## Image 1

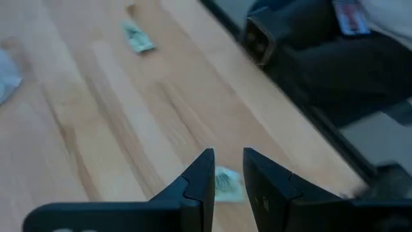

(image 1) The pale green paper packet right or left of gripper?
Left
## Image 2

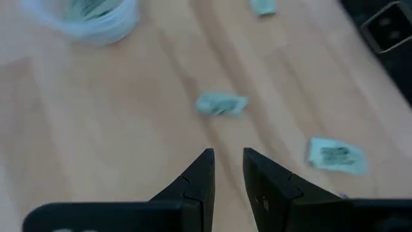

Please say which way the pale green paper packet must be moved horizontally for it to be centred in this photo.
Left
